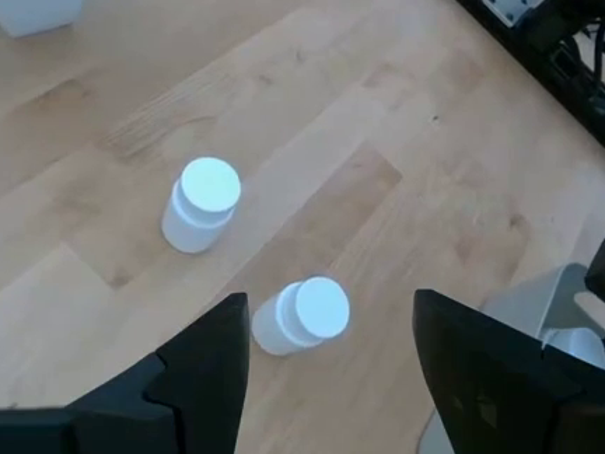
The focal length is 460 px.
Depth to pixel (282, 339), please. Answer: 272 mm
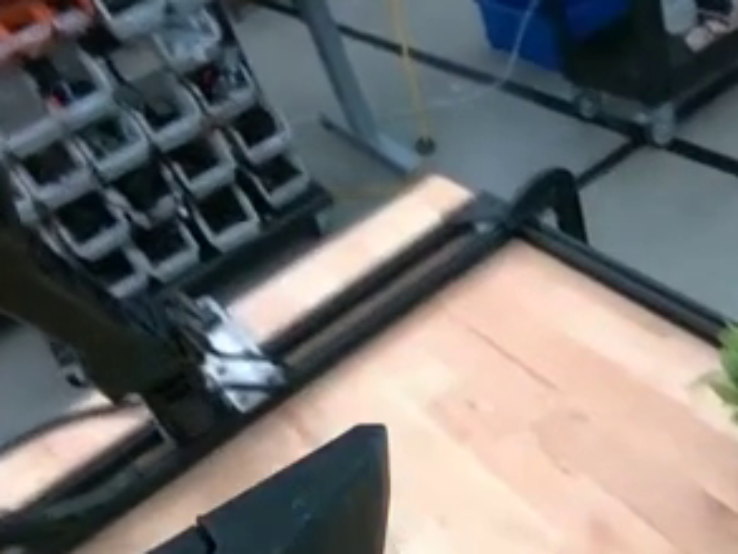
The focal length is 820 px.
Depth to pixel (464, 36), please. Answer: 3490 mm
